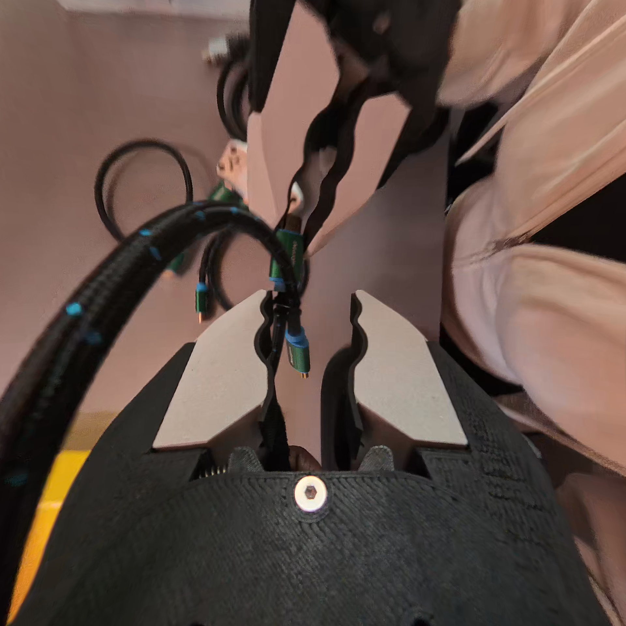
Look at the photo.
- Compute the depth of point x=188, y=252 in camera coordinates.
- 300 mm
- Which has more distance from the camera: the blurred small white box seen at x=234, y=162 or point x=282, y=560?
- The blurred small white box seen at x=234, y=162
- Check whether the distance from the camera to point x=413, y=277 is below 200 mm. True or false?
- False
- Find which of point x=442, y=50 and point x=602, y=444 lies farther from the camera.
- Point x=602, y=444
